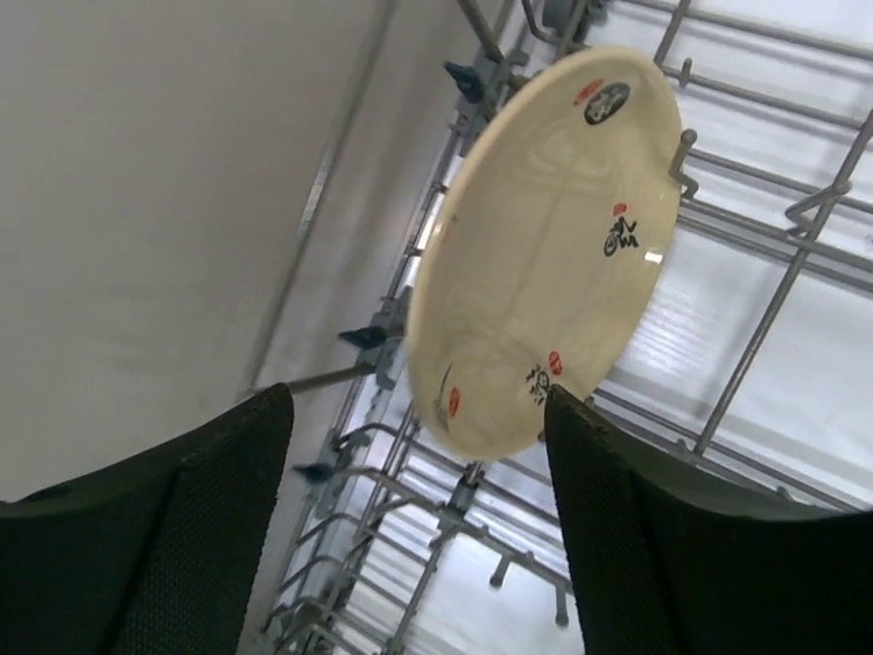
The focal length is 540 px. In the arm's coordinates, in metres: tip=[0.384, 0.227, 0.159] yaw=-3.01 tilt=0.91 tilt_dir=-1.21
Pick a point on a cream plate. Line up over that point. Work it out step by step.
Cream plate: pixel (550, 242)
Where the gripper would land: (432, 386)
Offset right in the image ≈ 0.031 m
Offset up in the image ≈ 0.051 m
Image right, in the arm's axes = (cos(yaw), sin(yaw)) = (cos(-3.01), sin(-3.01)) = (-0.991, -0.131)
Image up, in the arm's axes = (-sin(yaw), cos(yaw)) = (0.131, -0.991)
Move = offset right * image right + offset up * image up = 0.031 * (-0.991, -0.131) + 0.051 * (0.131, -0.991) = (-0.024, -0.055) m
New position = tip + move = (0.384, 0.227) + (-0.024, -0.055) = (0.360, 0.172) m
Length of the move = sqrt((-0.024)^2 + (-0.055)^2) = 0.060 m
Already lined up (within 0.02 m)? 0.060 >= 0.02, so no
